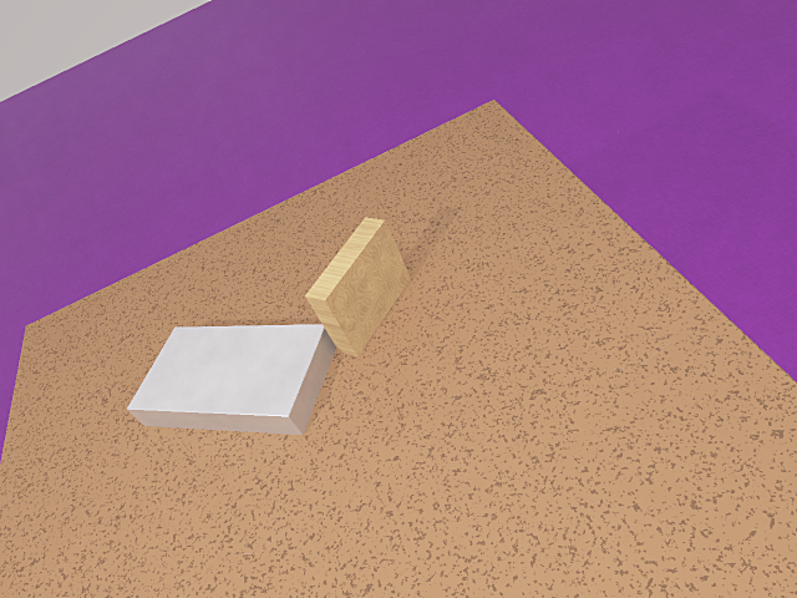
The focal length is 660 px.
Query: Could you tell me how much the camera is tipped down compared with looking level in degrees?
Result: 42
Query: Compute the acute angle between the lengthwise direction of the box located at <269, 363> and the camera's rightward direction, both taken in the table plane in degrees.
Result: 15
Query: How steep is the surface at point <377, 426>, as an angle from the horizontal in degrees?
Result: 0
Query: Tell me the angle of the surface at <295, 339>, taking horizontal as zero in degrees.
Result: 0
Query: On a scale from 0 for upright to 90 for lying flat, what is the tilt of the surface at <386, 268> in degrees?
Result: 0
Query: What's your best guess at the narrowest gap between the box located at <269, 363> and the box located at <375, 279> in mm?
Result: 4
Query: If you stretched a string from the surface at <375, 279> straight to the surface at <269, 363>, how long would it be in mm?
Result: 127
